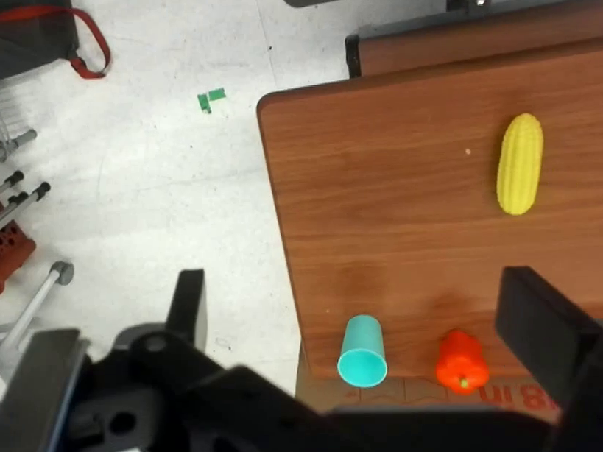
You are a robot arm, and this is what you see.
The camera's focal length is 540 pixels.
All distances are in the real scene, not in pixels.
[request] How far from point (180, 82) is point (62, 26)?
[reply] 1.0 feet
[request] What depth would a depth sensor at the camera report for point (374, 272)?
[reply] 2.0 feet
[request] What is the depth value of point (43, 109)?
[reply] 4.7 feet
